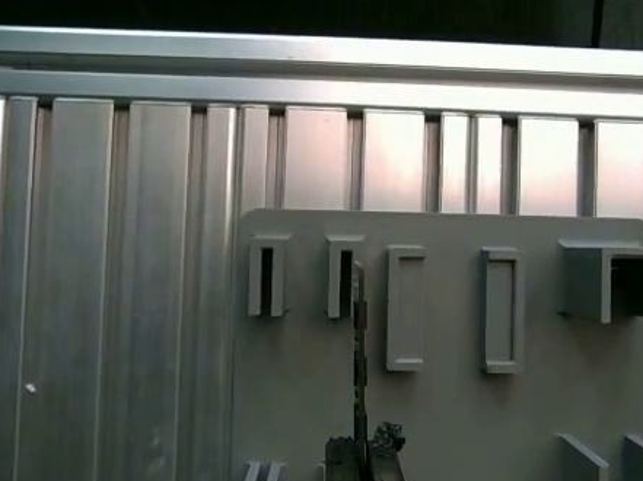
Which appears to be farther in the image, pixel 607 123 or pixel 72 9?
pixel 72 9

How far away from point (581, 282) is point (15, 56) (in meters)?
0.302

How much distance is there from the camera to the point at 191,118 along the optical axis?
295mm

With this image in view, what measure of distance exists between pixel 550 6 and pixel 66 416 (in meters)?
1.166

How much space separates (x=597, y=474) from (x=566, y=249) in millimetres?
101

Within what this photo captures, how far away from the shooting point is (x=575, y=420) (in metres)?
0.288

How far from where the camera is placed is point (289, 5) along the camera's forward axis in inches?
44.12

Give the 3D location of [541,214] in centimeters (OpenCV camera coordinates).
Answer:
(11.1, -1.3, 29.1)

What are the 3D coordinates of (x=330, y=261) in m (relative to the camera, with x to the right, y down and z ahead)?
(0.004, 0.009, 0.265)

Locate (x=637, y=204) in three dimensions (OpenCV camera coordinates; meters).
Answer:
(0.162, -0.018, 0.294)

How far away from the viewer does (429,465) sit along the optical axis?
0.287 meters

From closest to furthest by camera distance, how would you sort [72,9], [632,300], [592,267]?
1. [592,267]
2. [632,300]
3. [72,9]

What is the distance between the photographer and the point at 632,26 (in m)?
1.141

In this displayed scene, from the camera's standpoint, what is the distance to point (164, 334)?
0.954ft

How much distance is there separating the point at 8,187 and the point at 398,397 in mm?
222

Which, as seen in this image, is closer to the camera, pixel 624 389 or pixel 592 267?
pixel 592 267

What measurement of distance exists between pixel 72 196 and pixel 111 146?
0.104ft

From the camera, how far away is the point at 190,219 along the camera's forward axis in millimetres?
292

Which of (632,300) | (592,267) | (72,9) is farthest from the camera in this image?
(72,9)

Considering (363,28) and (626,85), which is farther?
(363,28)

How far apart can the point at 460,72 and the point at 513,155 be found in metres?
0.051

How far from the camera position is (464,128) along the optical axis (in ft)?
0.963

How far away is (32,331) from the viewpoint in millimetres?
290
